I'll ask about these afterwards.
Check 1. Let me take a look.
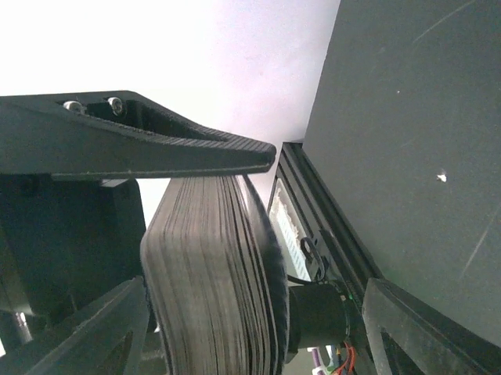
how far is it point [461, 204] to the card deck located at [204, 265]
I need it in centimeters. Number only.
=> 21.4
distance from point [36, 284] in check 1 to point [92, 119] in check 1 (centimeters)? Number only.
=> 5.8
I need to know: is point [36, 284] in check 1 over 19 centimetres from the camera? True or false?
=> False.
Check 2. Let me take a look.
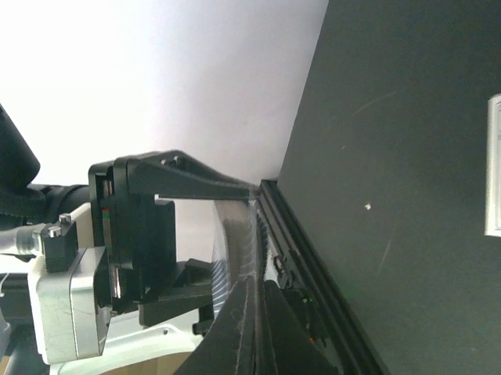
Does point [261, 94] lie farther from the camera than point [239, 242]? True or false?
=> True.
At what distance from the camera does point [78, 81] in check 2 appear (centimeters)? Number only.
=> 50.3
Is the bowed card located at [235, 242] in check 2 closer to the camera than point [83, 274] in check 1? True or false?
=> False.
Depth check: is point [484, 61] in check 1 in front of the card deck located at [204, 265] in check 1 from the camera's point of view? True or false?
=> False.
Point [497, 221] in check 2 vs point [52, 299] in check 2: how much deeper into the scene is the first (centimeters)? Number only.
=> 5.6
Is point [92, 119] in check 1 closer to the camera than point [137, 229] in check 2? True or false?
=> True.
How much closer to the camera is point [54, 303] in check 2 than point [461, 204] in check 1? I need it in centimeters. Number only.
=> 7.5
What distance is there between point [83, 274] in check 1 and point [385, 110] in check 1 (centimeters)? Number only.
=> 27.5
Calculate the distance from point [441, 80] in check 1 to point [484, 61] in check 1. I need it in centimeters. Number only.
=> 3.2
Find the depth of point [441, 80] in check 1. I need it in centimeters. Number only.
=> 22.2
